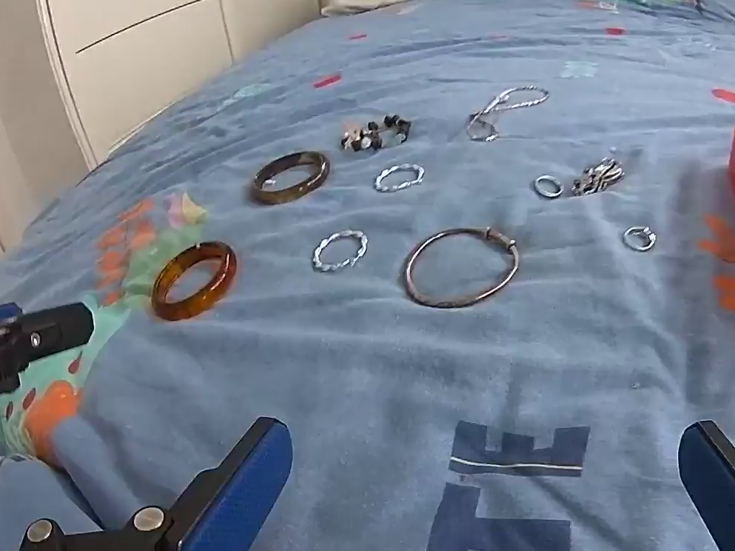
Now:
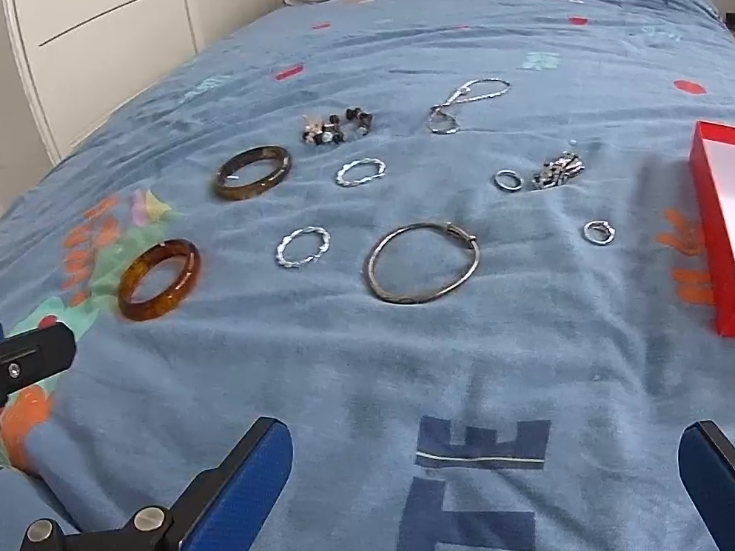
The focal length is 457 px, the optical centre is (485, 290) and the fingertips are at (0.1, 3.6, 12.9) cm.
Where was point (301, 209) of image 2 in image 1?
[338, 214]
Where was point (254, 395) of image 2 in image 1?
[285, 396]
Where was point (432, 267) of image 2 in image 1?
[470, 272]
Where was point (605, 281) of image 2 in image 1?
[645, 287]
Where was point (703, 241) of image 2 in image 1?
out of view
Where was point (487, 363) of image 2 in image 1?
[526, 368]
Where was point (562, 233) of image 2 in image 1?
[602, 239]
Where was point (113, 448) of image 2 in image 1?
[139, 444]
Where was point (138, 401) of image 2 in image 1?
[166, 399]
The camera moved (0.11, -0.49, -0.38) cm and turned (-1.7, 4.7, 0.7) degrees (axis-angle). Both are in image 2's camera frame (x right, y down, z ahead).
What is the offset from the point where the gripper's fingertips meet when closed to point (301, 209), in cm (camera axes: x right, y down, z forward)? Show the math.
Same point in image 1: (338, 214)
Lens distortion: small
With the camera's turn undone = (338, 214) rotated by (1.7, -4.7, -0.7) degrees = (293, 200)
Shift in y = 200 - 209 = -9 px, too small to triangulate
Depth ≈ 32.2 cm
Right of the camera ≈ -13.9 cm
Down from the camera ≈ -6.1 cm
Offset = (right, down, depth) - fingertips = (-13.9, -6.1, 32.2) - (0.1, 3.6, 12.9) = (-14.0, -9.7, 19.3) cm
Between the fingers? no
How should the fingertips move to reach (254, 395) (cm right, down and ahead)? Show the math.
Same point in image 1: (285, 396)
Lens distortion: too large to triangulate
Depth ≈ 21.0 cm
Right of the camera ≈ -12.0 cm
Down from the camera ≈ 5.4 cm
Offset = (right, down, depth) - fingertips = (-12.0, 5.4, 21.0) - (0.1, 3.6, 12.9) = (-12.1, 1.8, 8.1) cm
Between the fingers? no
